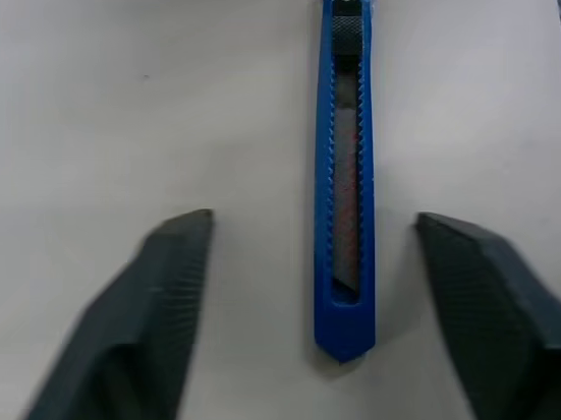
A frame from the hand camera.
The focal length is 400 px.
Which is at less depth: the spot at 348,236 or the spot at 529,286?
spot at 529,286
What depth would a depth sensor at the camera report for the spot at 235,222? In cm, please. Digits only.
10.0
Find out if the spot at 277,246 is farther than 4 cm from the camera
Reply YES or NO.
YES.
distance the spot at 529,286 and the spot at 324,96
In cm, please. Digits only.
6.7
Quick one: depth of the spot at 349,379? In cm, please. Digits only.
8.8
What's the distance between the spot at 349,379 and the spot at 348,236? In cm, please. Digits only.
3.2
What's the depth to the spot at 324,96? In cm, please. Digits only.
10.7
